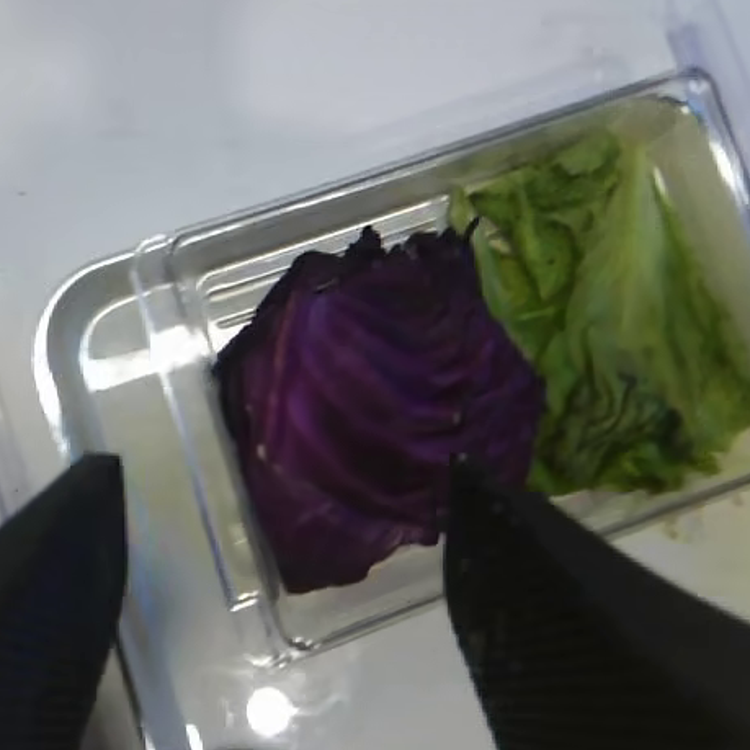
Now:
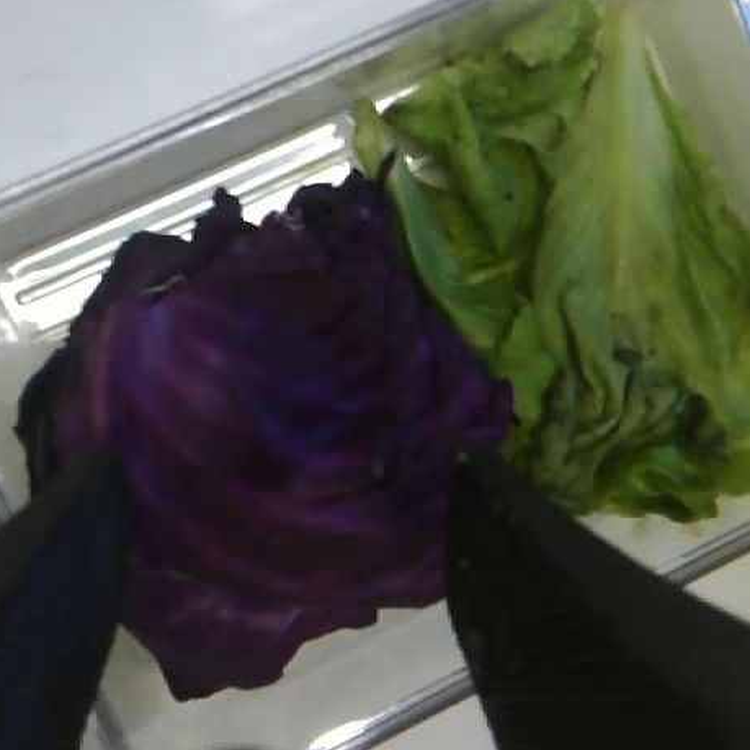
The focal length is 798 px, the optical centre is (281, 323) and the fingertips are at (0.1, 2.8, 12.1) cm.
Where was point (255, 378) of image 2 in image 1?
[380, 349]
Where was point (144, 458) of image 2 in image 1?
[299, 396]
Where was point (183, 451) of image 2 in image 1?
[328, 393]
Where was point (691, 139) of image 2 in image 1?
[680, 233]
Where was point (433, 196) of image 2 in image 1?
[498, 258]
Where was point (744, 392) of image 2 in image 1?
[709, 420]
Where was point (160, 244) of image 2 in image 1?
[324, 259]
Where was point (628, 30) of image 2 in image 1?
[639, 157]
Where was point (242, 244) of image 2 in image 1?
[378, 263]
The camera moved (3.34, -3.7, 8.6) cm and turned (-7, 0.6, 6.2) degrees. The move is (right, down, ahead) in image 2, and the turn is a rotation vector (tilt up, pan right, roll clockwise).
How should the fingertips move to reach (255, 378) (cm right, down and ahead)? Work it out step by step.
Same point in image 1: (380, 349)
Lens distortion: small
Corrected for the turn = (380, 349) rotated by (7, -0.6, -6.2) degrees = (369, 241)
Disparity in y = 241 - 378 = -137 px
Pixels from centre = 241 - 323 = -82 px
Depth = (focal length * move down - pixels from centre * move ahead) / disparity = (798 * (-3.7) - (-82) * 8.6) / (-137) = (-2952.6 - (-705.2)) / (-137) = -2247.4 / (-137) = 16.4 cm
Right of the camera = (x - centre x) * depth / focal length = (255 - 281) * 16.4 / 798 = -0.5 cm
Down from the camera = (y - centre y) * depth / focal length = (378 - 323) * 16.4 / 798 = 1.1 cm
From the fingertips = (right, down, depth) - fingertips = (-0.5, 1.1, 16.4) - (0.1, 2.8, 12.1) = (-0.6, -1.7, 4.3) cm
Is that point where the fingertips would close? no
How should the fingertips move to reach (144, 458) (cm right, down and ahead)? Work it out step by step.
Same point in image 1: (299, 396)
Lens distortion: small
Corrected for the turn = (299, 396) rotated by (7, -0.6, -6.2) degrees = (293, 297)
Disparity in y = 297 - 458 = -161 px
Pixels from centre = 297 - 323 = -26 px
Depth = (focal length * move down - pixels from centre * move ahead) / disparity = (798 * (-3.7) - (-26) * 8.6) / (-161) = (-2952.6 - (-223.6)) / (-161) = -2729 / (-161) = 17.0 cm
Right of the camera = (x - centre x) * depth / focal length = (144 - 281) * 17.0 / 798 = -2.9 cm
Down from the camera = (y - centre y) * depth / focal length = (458 - 323) * 17.0 / 798 = 2.9 cm
From the fingertips = (right, down, depth) - fingertips = (-2.9, 2.9, 17.0) - (0.1, 2.8, 12.1) = (-3.0, 0.1, 4.9) cm
Is that point where the fingertips would close? no
